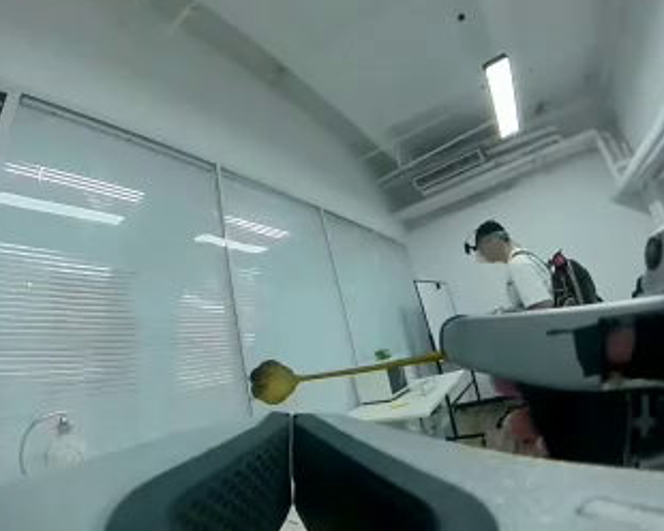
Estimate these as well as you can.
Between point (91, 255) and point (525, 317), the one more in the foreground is point (525, 317).
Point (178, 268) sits 1.34 m from the camera.
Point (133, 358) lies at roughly 1.03 m from the camera.
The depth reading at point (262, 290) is 1.75 m.
